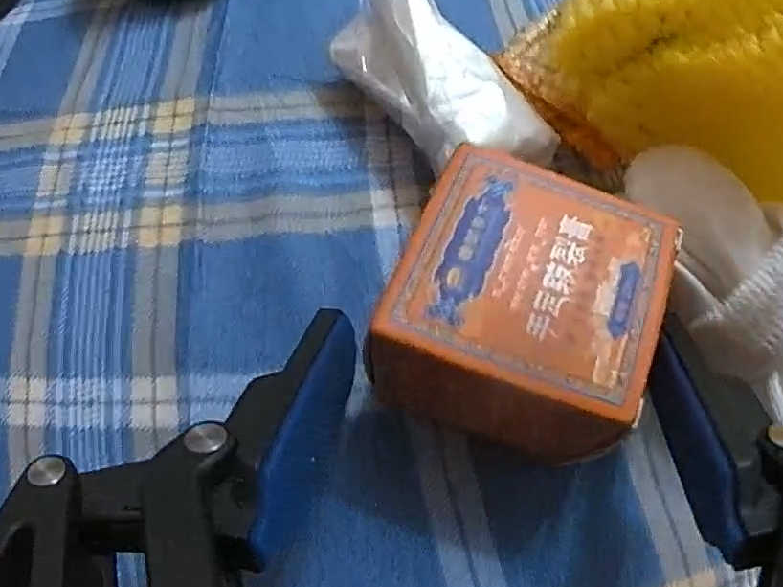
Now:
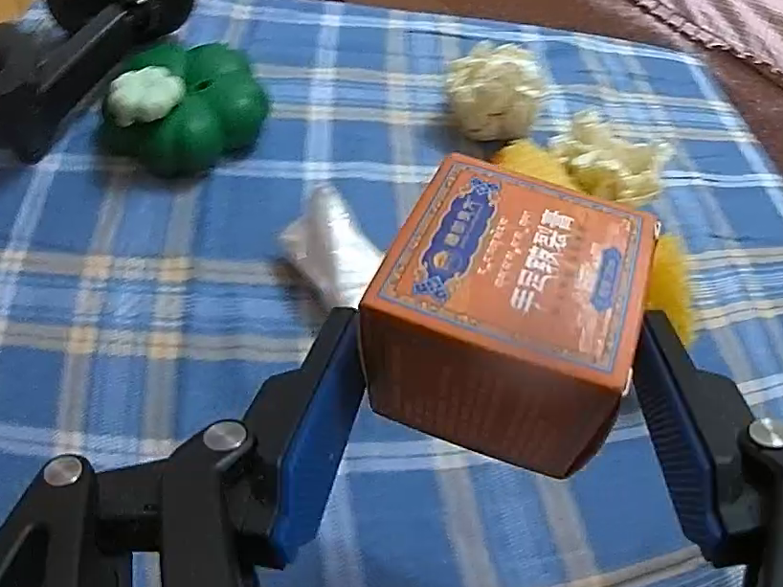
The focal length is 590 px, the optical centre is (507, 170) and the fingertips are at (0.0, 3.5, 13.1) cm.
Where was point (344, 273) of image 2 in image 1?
[434, 80]
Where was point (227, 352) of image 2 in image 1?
[255, 225]
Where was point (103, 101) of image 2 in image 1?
out of view
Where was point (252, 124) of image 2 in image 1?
out of view
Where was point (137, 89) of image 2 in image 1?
out of view
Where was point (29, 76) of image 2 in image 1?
out of view
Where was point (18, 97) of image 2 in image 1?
out of view
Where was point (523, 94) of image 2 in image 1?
out of view
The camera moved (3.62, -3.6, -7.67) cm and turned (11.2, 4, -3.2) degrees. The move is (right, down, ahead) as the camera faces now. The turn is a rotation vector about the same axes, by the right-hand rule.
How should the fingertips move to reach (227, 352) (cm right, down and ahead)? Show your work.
In image 1: (255, 225)
Lens distortion: too large to triangulate
Depth by eye ~ 21.0 cm
Right of the camera ~ -11.2 cm
Down from the camera ~ 7.3 cm
Offset = (right, down, depth) - fingertips = (-11.2, 7.3, 21.0) - (0.0, 3.5, 13.1) = (-11.2, 3.8, 7.9) cm
Between the fingers? no
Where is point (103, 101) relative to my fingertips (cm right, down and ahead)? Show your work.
In image 1: out of view, so can't triangulate
Depth by eye ~ 25.3 cm
Right of the camera ~ -21.0 cm
Down from the camera ~ -3.6 cm
Offset = (right, down, depth) - fingertips = (-21.0, -3.6, 25.3) - (0.0, 3.5, 13.1) = (-21.0, -7.1, 12.2) cm
Between the fingers? no
